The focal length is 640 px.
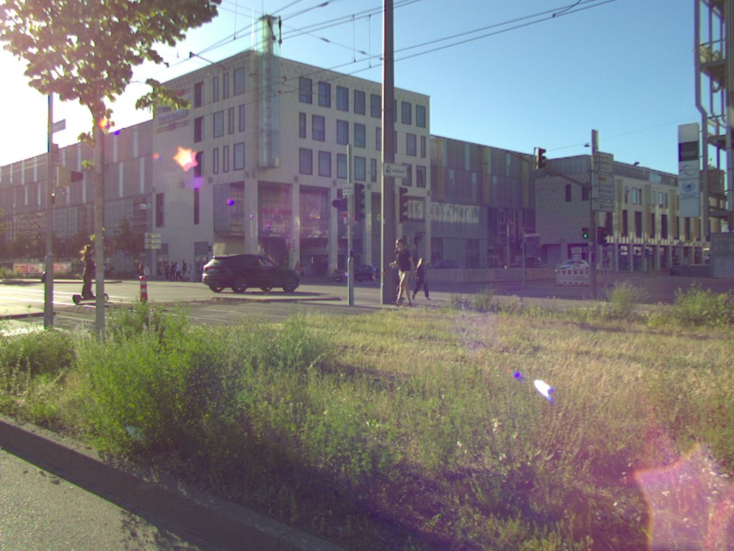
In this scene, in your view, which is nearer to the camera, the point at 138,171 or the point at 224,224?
the point at 224,224

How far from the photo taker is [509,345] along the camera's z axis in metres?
9.68

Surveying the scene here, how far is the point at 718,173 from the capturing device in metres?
38.7

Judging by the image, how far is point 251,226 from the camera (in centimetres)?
5859

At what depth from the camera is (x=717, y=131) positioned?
127 ft

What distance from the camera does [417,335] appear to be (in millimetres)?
11108

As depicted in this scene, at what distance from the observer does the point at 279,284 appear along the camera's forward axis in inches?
1136

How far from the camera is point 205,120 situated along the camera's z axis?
63.0 m

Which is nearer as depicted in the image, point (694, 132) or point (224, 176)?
point (694, 132)

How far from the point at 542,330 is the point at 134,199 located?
68.5 meters

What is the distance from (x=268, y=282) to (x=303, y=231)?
3924 cm

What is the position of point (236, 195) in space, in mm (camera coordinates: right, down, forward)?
(-12787, -7610, 61119)

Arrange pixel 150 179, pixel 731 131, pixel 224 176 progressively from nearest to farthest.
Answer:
pixel 731 131 → pixel 224 176 → pixel 150 179

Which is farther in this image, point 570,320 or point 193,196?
point 193,196

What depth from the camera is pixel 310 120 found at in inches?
2508

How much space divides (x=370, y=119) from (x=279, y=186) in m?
14.8

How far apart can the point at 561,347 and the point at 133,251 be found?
64.8 meters

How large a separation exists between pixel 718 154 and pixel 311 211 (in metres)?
39.4

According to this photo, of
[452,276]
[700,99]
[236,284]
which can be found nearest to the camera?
[236,284]

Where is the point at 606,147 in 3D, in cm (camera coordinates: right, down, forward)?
(1131, -597, 3151)

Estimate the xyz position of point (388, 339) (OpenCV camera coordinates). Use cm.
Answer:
(34, 104, 1092)

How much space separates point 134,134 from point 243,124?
70.0 feet

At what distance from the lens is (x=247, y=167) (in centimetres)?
5861
